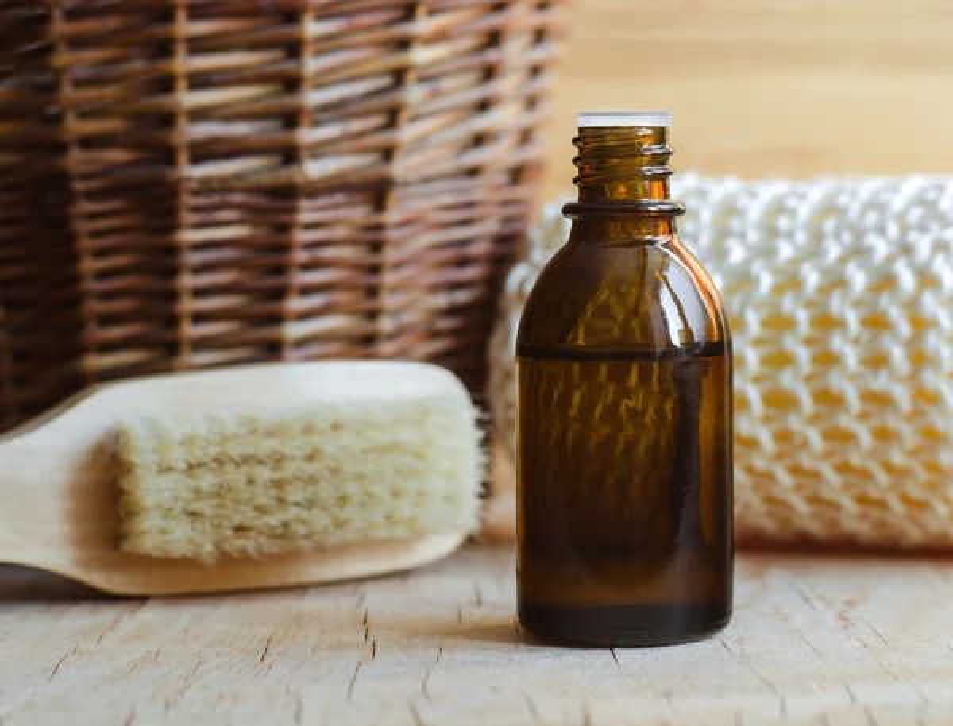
1. Taking depth into account, what's the distance between the brush bristle at pixel (x=299, y=478) and the glass bottle neck at pixel (x=625, y=183)? Tell me briefly.
9.2 cm
2. What is the real-world size of the white bottle cap at pixel (x=623, y=118) at its longest? Tell me briefly.
It measures roughly 1.6 cm.
3. Could you tell me how long the brush bristle at pixel (x=299, y=478) is in the real world? Tell me briefly.
About 7.1 cm, I think.
